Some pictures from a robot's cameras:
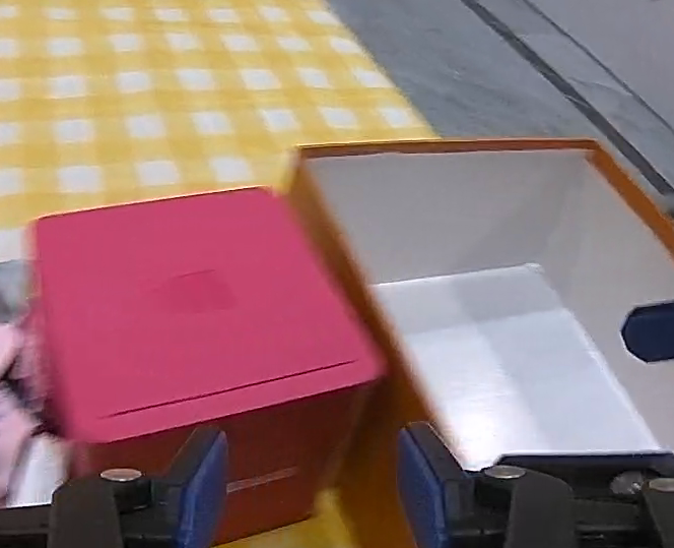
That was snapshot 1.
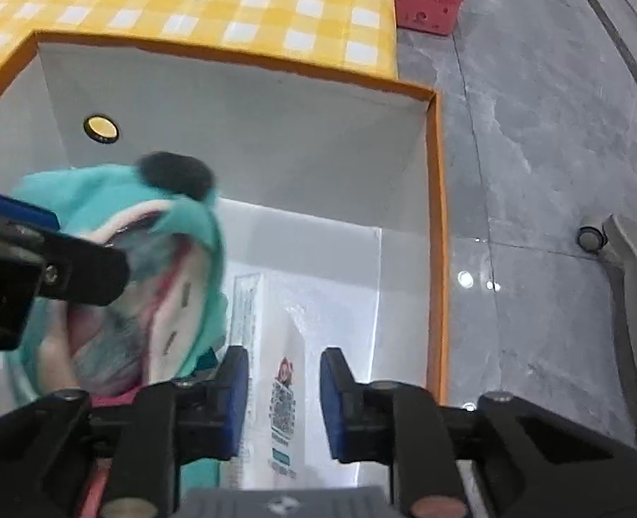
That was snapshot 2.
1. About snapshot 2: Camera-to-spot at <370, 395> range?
Around 3.9 inches.
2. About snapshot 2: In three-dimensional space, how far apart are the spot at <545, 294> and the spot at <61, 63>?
Around 31.5 inches.
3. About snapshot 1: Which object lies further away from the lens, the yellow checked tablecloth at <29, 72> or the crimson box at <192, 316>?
The yellow checked tablecloth.
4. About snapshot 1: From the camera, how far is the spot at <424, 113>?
Around 58.1 inches.
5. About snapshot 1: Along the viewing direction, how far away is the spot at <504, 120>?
Around 60.0 inches.
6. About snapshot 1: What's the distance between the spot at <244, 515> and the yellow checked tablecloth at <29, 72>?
Around 17.2 inches.
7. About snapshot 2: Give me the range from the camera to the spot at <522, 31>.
Around 51.4 inches.
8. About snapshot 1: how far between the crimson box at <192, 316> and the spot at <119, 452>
Around 2.5 inches.
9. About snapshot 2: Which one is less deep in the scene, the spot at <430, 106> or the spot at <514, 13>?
The spot at <430, 106>.
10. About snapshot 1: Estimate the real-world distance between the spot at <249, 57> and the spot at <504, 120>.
Around 37.9 inches.
